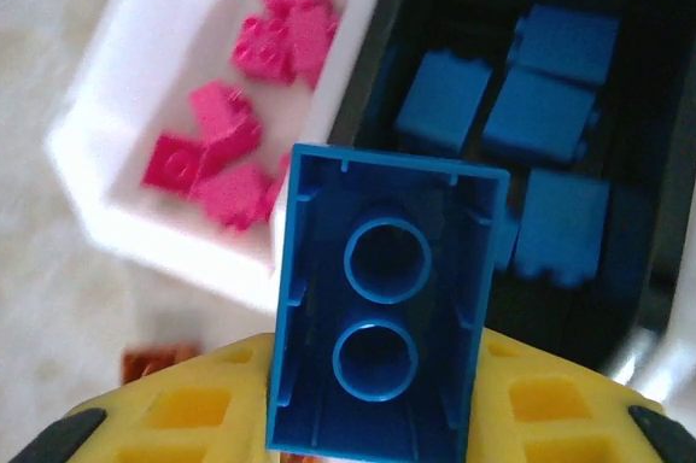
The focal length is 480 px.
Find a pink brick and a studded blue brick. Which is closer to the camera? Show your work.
Pink brick: at (176, 158), depth ≈ 24.8 cm
Studded blue brick: at (348, 312), depth ≈ 8.2 cm
Depths: 8.2 < 24.8
Closer to the camera: studded blue brick
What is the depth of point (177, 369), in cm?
7.5
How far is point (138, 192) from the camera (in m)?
0.246
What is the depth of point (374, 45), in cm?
17.9
